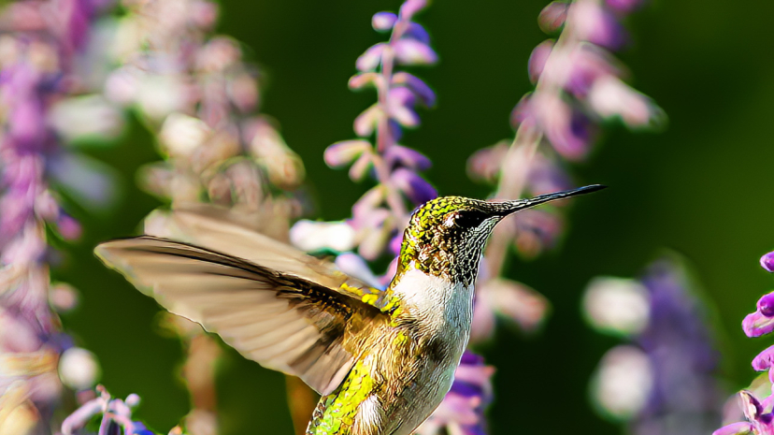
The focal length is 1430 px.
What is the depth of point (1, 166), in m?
0.263
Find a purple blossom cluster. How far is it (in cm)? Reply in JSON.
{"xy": [657, 375], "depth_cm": 28.1}
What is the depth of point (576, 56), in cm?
28.1
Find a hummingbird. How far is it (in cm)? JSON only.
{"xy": [332, 326], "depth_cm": 25.0}
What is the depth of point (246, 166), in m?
0.288
